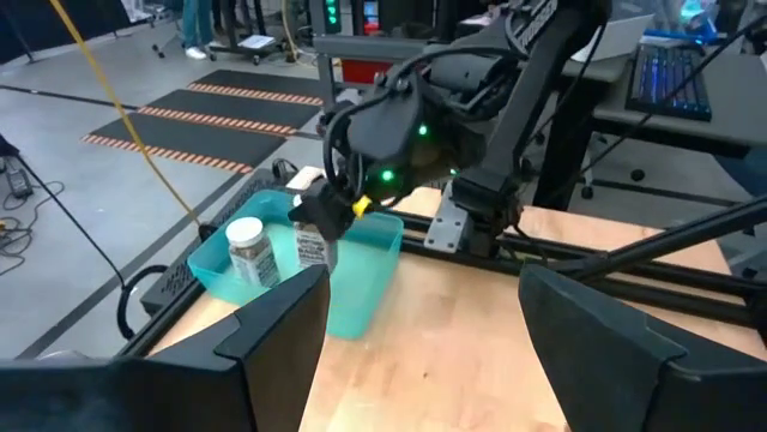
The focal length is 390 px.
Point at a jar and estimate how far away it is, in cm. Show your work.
Pixel: (252, 253)
Opposite edges: (241, 219), (260, 285)
Apparent size = sqrt((260 - 241)^2 + (285 - 219)^2) = 69 px
Physical size: about 9.1 cm
Distance = focal length * physical size / apparent size = 390 * 9.1 / 69 = 51.4 cm
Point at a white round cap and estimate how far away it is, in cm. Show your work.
Pixel: (246, 228)
Opposite edges: (225, 232), (261, 232)
Apparent size = 261 - 225 = 36 px
Physical size: about 4.7 cm
Distance = focal length * physical size / apparent size = 390 * 4.7 / 36 = 50.9 cm
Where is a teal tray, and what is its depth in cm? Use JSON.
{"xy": [372, 241], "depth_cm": 61.5}
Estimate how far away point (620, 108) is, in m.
0.84
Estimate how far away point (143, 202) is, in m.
2.18
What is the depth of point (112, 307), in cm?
160.0
